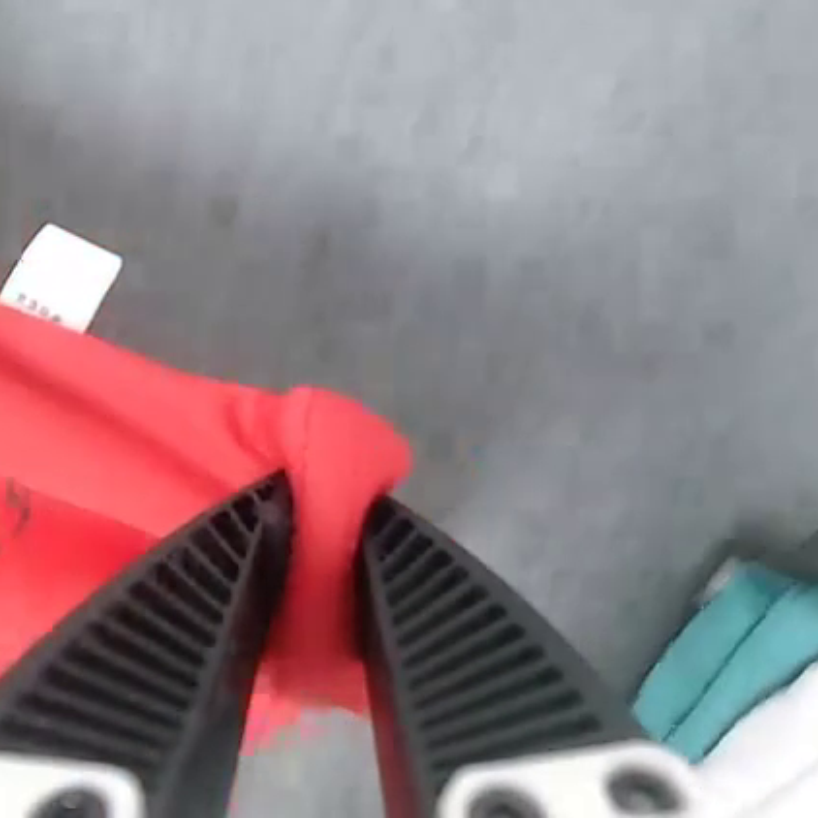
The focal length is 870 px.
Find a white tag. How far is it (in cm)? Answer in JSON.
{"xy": [62, 282], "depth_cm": 27.1}
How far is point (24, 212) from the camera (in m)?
0.271
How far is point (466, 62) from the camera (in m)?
0.293
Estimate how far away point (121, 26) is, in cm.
27.6
